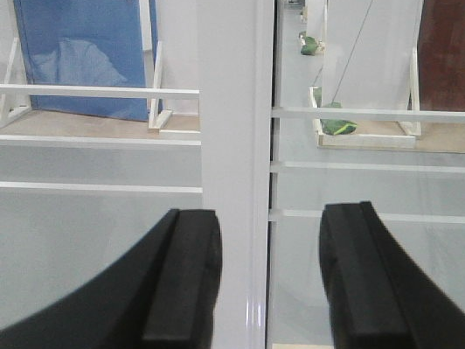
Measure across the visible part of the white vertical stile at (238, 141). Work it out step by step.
Actual size ≈ 7.5 cm
Edges: (201, 141), (269, 141)
Size in pixels = 269 − 201 = 68 px
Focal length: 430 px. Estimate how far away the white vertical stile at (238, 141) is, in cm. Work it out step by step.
Depth = focal length × actual size / size in pixels = 430 × 7.5 / 68 = 47.4 cm
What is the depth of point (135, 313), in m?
0.072
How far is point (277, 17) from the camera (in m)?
0.455
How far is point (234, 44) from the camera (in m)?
0.441
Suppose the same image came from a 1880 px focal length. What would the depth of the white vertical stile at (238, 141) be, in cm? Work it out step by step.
Depth = focal length × actual size / size in pixels = 1880 × 7.5 / 68 = 207.4 cm
